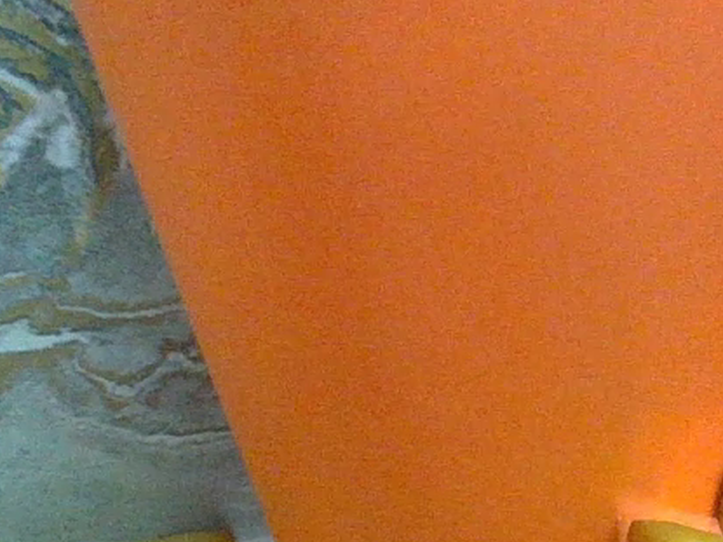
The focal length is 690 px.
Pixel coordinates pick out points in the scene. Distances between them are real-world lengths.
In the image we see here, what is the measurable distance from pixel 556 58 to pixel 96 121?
0.168 ft

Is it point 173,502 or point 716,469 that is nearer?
point 173,502

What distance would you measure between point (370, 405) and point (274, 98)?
37mm

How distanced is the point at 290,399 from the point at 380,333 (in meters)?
0.013

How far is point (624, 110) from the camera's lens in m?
0.084

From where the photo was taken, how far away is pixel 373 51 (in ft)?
0.237

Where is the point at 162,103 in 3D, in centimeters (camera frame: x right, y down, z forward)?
(-2.0, -1.6, 7.0)

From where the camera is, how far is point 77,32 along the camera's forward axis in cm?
7.1

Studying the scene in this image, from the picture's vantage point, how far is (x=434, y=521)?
0.088 metres

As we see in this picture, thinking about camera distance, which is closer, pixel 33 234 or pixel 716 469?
pixel 33 234

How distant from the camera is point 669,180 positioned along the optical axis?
3.52 inches

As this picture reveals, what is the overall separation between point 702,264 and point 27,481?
0.093 metres

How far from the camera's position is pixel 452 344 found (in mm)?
83

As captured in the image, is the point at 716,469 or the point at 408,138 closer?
the point at 408,138

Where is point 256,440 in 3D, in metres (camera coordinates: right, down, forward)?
(-0.013, 0.021, 0.085)

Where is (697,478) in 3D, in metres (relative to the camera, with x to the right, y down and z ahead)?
(0.056, 0.034, 0.108)

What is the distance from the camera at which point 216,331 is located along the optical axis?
0.080m

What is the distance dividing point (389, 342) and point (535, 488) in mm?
32

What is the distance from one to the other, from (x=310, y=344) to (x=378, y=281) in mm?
11

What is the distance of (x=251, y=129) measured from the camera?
0.071 metres

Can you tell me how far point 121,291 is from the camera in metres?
0.079
